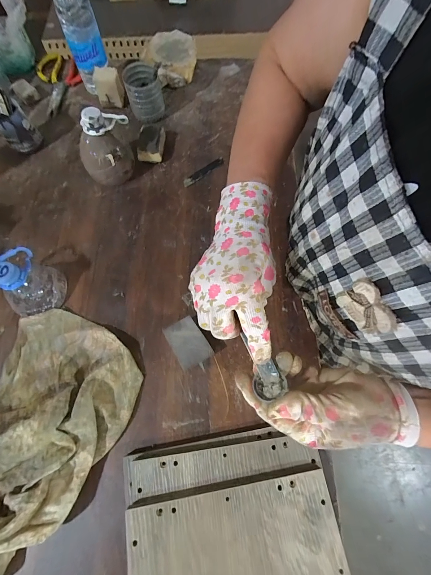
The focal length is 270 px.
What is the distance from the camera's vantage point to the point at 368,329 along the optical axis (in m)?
0.222

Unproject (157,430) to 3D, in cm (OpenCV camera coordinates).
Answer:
(-8.3, 20.4, 38.2)

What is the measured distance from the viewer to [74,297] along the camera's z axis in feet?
1.464

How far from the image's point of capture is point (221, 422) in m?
0.387

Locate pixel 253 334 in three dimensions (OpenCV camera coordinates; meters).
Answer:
(0.033, 0.041, 0.235)

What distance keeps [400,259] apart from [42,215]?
58.5 cm

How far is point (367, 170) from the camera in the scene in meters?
0.191

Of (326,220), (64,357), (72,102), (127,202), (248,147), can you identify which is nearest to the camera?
(326,220)

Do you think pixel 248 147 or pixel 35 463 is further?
pixel 35 463

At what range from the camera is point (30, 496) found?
0.310 meters

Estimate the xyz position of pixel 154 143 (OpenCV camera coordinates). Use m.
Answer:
(-0.120, -0.283, 0.527)

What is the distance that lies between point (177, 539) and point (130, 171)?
0.566 m

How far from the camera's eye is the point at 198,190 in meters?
0.525

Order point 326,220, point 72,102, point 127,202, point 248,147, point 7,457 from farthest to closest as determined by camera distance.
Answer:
point 72,102 > point 127,202 > point 7,457 > point 248,147 > point 326,220

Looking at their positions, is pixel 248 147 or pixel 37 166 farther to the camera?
pixel 37 166

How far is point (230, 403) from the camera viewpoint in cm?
39.5

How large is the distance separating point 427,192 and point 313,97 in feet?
0.518

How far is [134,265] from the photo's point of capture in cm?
46.8

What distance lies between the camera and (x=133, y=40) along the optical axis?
3.540 feet

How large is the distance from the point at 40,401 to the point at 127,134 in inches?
20.96

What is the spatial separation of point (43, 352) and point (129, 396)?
0.517 ft

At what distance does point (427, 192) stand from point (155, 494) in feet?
1.508

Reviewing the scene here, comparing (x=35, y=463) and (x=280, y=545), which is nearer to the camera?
(x=280, y=545)
